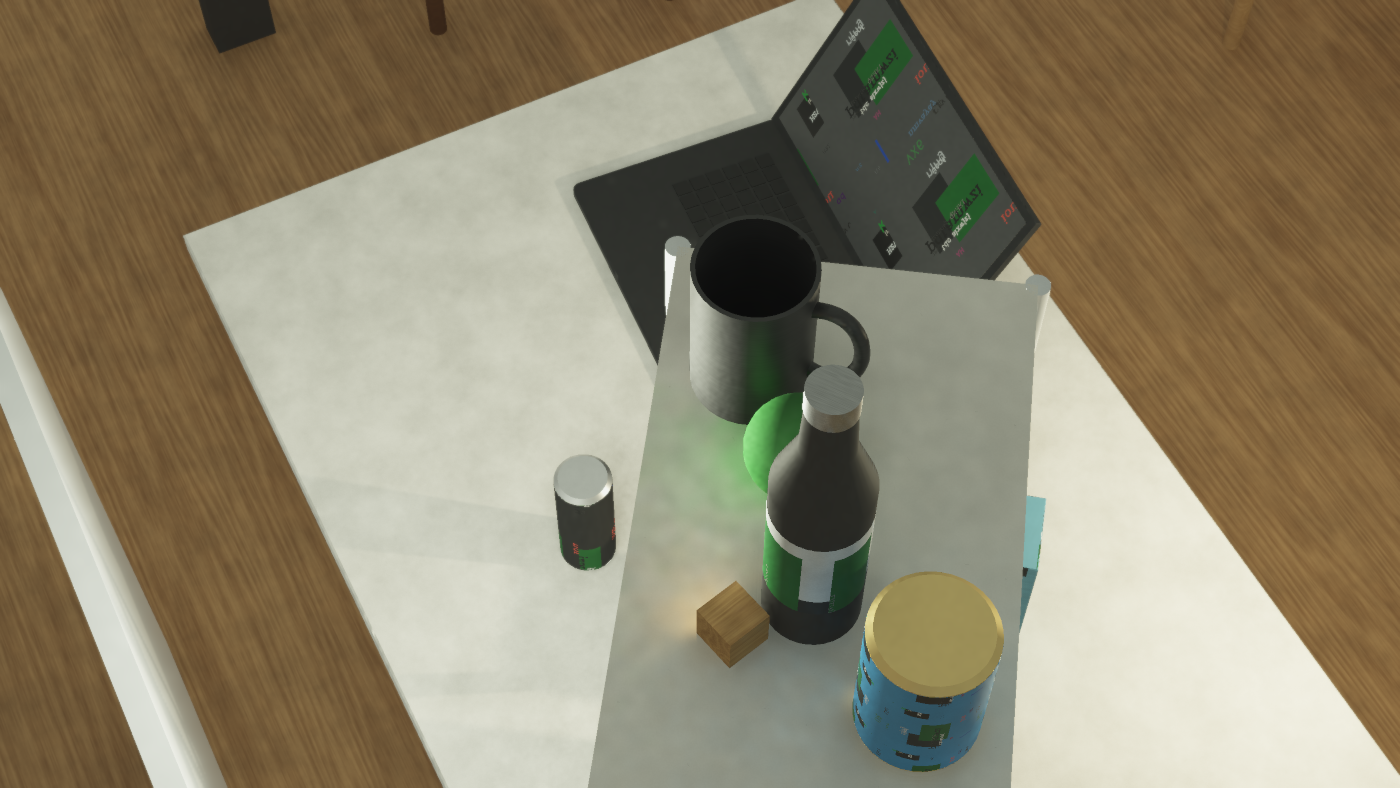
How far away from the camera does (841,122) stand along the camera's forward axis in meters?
2.215

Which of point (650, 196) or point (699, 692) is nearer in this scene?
point (699, 692)

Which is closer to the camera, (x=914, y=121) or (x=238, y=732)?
(x=914, y=121)

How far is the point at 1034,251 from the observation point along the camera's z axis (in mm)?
3232

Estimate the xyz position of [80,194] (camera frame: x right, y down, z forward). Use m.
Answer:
(-0.947, -0.305, 3.280)

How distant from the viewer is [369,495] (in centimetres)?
206.7

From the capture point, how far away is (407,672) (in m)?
1.967

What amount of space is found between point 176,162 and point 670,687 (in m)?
2.283

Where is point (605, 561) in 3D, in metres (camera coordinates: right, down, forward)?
(-0.089, 0.158, 2.017)

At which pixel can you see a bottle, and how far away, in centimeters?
[820, 515], 113.1 centimeters

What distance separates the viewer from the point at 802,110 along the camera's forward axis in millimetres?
2263

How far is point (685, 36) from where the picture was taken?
345.8 centimetres

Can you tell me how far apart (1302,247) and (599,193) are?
141.8cm

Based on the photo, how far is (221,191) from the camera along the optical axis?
3.285m

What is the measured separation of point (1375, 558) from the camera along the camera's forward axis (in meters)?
2.956

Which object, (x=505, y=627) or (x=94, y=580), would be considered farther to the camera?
(x=505, y=627)

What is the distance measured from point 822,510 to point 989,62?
241.1 centimetres

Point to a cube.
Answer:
(732, 624)

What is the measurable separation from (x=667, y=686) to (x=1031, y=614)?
2.727 feet
